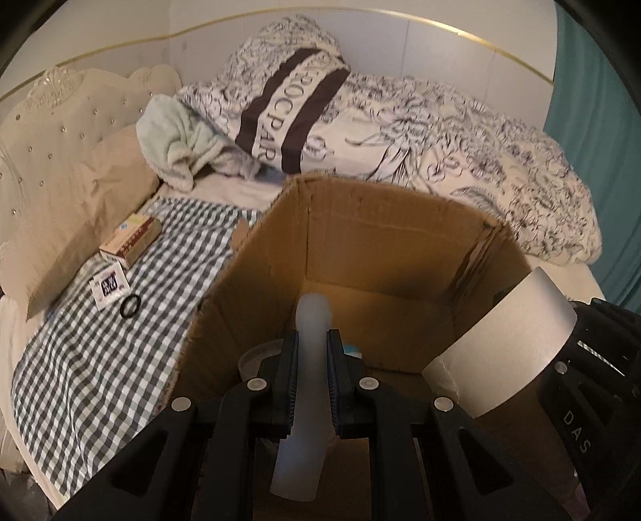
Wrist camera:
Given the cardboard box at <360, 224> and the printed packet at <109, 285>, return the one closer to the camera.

the cardboard box

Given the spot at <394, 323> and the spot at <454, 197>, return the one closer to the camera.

the spot at <394, 323>

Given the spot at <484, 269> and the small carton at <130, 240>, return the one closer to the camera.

the spot at <484, 269>

